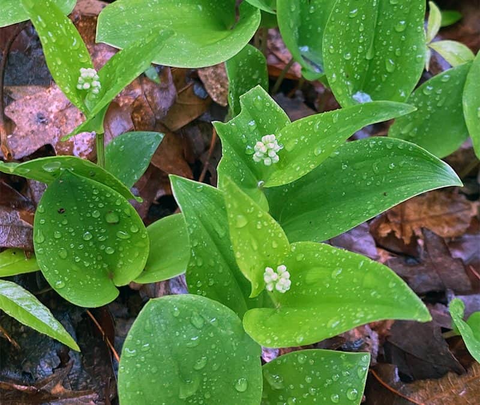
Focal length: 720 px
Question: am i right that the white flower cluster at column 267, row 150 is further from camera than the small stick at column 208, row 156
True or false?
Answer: False

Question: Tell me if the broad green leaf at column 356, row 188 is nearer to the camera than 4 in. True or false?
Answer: False

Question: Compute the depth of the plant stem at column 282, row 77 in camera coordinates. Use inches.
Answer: ~10 in

